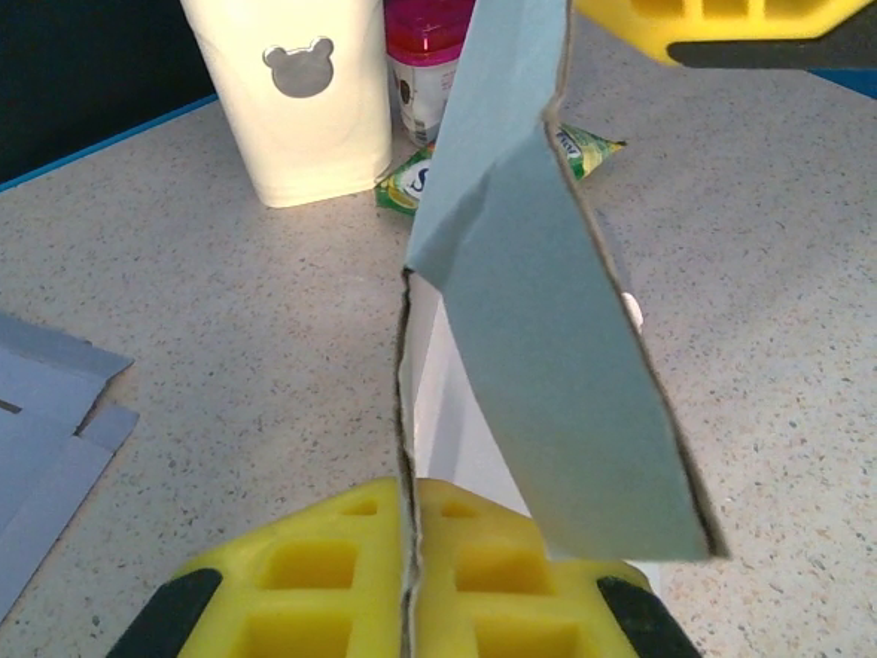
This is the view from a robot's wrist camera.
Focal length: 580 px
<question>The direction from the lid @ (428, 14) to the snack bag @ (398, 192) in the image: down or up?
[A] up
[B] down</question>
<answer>B</answer>
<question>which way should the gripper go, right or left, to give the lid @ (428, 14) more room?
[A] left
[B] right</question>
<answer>A</answer>
